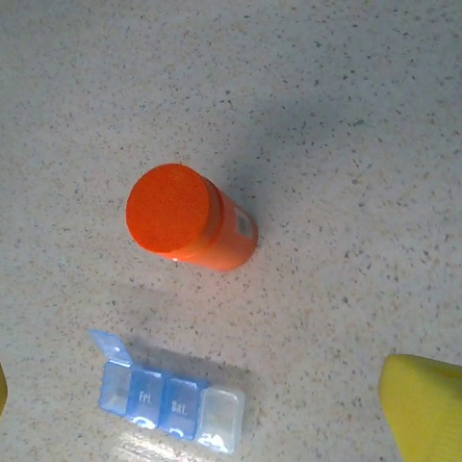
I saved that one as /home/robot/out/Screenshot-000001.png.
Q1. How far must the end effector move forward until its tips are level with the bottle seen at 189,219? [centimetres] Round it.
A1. roughly 11 cm

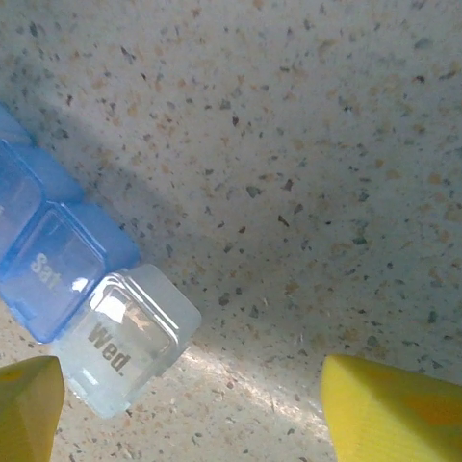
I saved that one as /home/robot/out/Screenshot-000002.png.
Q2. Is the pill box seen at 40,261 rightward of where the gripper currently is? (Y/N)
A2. N

